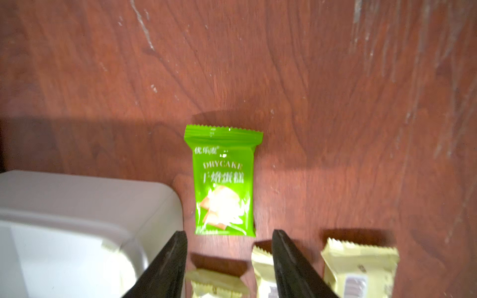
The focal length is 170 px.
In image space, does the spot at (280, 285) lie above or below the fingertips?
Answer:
below
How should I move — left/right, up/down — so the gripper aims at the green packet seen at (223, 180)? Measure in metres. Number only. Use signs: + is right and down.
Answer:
(-0.007, -0.016)
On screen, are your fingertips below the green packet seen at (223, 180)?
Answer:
yes
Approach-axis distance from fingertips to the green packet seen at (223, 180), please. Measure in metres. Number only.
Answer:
0.033
